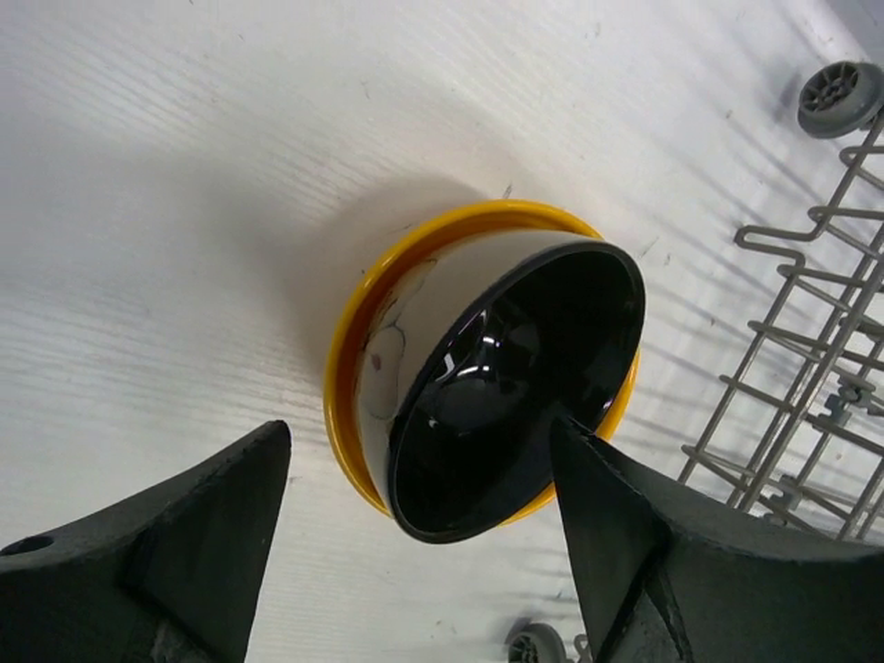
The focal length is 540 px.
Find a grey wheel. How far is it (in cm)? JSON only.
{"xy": [841, 94], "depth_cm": 25.1}
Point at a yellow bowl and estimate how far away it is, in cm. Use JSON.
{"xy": [416, 242], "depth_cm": 17.1}
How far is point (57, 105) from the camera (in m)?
0.158
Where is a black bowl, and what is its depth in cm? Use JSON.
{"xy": [511, 388], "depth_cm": 22.0}
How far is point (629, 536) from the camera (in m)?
0.087
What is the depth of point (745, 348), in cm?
31.7
